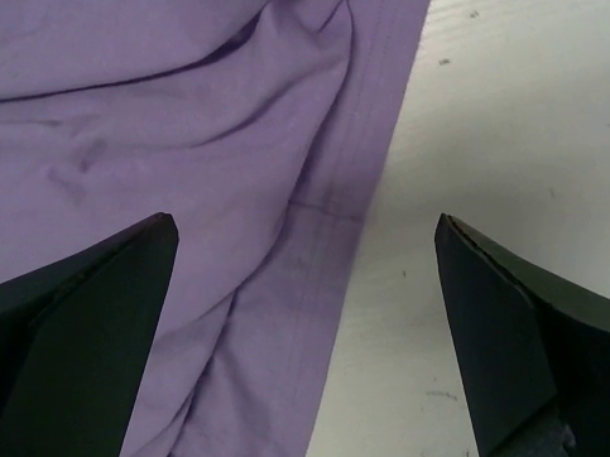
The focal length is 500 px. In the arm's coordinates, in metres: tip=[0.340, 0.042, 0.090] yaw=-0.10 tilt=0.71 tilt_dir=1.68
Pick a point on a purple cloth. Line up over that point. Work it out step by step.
Purple cloth: pixel (181, 38)
Where the gripper would land: (342, 174)
Error right in the picture ≈ -0.070 m
Error up in the picture ≈ 0.059 m
Picture right, in the arm's axes = (cos(yaw), sin(yaw)) = (cos(-0.10), sin(-0.10)) = (0.995, -0.100)
Picture up, in the arm's axes = (-sin(yaw), cos(yaw)) = (0.100, 0.995)
Move = error right × picture right + error up × picture up = -0.070 × (0.995, -0.100) + 0.059 × (0.100, 0.995) = (-0.064, 0.066) m
Goal = tip + move = (0.340, 0.042) + (-0.064, 0.066) = (0.276, 0.108) m
Distance to move = √((-0.064)² + 0.066²) = 0.092 m
Lined up before the move (within 0.02 m)? 0.092 ≥ 0.02, so no
